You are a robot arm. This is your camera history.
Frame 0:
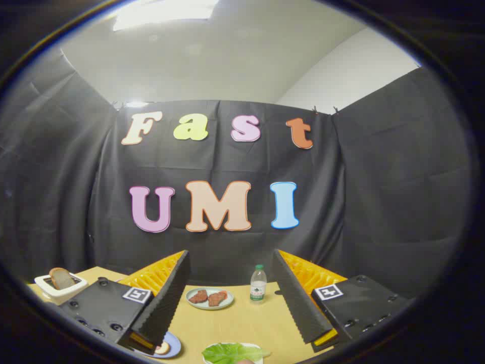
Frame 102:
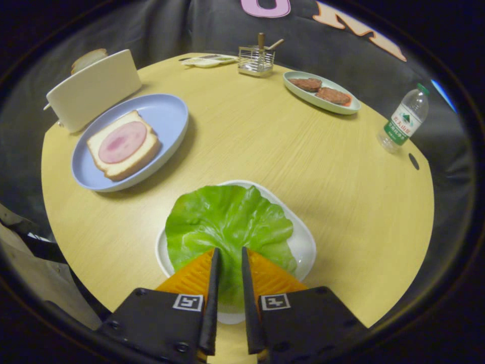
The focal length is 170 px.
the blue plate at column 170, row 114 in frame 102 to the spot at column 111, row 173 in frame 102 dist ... 141 millimetres
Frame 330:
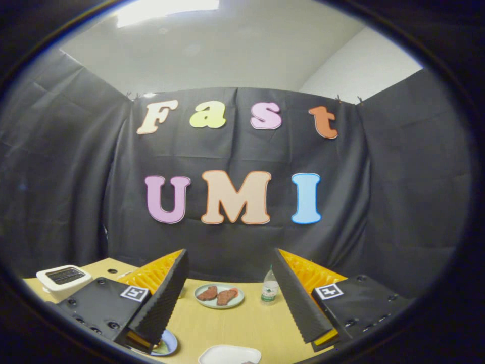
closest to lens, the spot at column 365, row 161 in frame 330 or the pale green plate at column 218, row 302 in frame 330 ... the pale green plate at column 218, row 302 in frame 330
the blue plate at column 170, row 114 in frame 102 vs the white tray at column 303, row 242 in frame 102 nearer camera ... the white tray
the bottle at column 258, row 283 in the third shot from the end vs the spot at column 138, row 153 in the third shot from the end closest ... the bottle at column 258, row 283 in the third shot from the end
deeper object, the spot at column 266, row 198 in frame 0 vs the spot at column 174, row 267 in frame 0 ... the spot at column 266, row 198 in frame 0
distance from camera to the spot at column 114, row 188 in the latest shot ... 855 millimetres
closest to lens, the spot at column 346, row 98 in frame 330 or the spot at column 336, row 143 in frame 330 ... the spot at column 336, row 143 in frame 330
